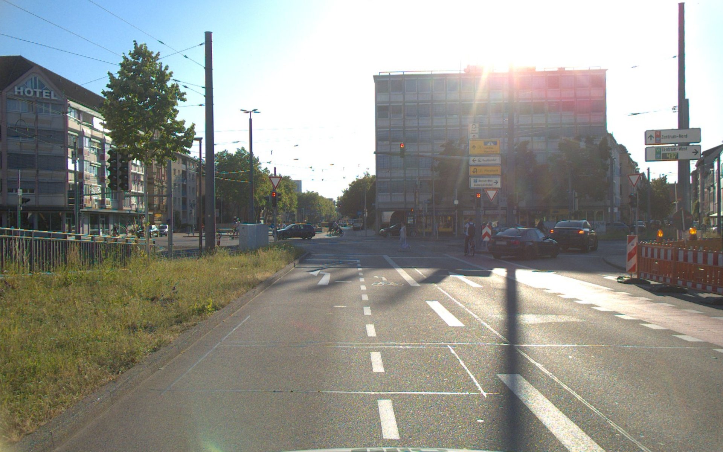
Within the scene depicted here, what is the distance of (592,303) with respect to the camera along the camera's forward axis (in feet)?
40.2

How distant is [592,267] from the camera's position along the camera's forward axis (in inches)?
872

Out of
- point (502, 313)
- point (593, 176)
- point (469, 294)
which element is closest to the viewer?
point (502, 313)

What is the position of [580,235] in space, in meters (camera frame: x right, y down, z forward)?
(11.26, 0.69, 32.11)

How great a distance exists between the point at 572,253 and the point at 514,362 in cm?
2617

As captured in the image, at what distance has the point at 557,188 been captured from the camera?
71318mm

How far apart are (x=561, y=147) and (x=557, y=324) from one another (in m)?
64.9

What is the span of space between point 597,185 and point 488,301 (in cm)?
6193

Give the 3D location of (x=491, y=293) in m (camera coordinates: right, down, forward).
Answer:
(2.78, 1.52, 13.60)

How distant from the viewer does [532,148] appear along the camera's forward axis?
7733 cm

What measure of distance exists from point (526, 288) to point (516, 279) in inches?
82.1

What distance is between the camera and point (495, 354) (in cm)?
711

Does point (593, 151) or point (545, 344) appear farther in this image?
point (593, 151)

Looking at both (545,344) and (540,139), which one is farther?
(540,139)

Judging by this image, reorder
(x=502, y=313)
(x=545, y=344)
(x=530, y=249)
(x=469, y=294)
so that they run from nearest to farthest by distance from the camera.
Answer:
1. (x=545, y=344)
2. (x=502, y=313)
3. (x=469, y=294)
4. (x=530, y=249)

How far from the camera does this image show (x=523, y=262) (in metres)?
24.9

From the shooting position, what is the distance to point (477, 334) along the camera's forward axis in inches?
333

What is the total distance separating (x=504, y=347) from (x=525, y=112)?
73.7 metres

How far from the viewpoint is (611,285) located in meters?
15.9

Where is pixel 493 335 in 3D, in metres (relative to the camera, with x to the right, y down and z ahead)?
(1.77, 1.51, 8.51)

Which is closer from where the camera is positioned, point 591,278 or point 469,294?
point 469,294

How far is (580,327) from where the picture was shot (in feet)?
30.2

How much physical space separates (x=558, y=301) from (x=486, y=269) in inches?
339
